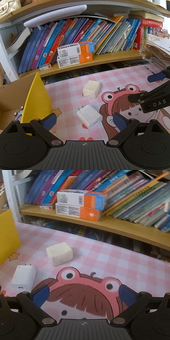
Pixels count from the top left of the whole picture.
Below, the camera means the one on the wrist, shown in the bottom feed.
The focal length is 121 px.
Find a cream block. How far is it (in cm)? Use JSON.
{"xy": [59, 253], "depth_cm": 26.5}
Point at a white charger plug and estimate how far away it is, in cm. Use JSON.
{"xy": [24, 278], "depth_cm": 21.4}
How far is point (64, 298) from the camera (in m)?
0.216
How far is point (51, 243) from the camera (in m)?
0.335
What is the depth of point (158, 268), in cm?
27.0
